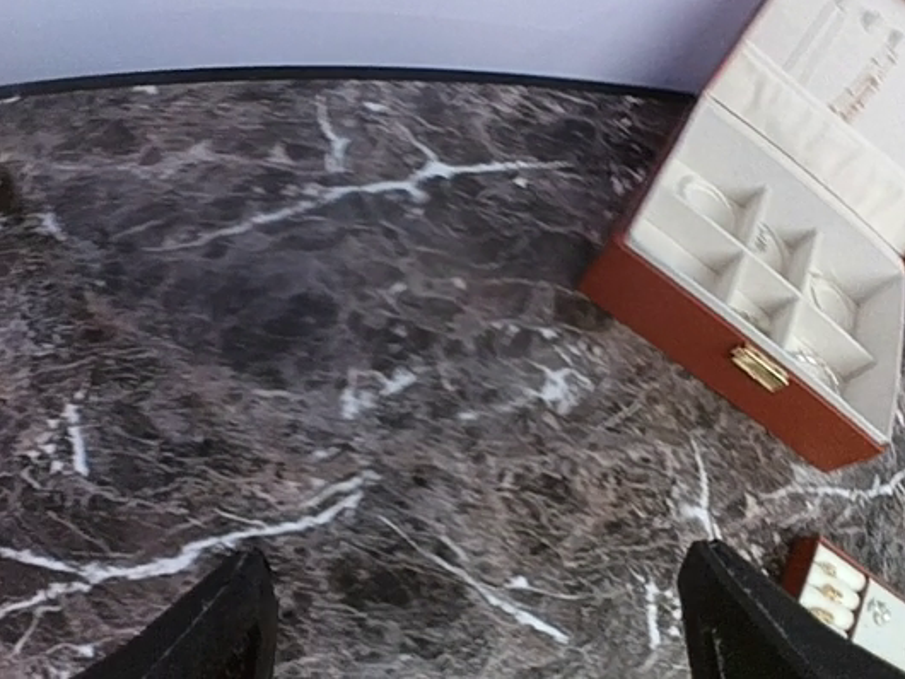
In the picture, is moving to the box lid @ [854, 74] from the centre a move away from or towards the left edge?
A. away from
B. towards
A.
Which side of the frame, right or left, is free of the box lid @ [854, 74]?
A. right
B. left
B.
If this photo were printed mirror-reversed across a two-page spread, which page would the jewelry box @ [851, 128] be on, left or right?
A. right
B. left
B.
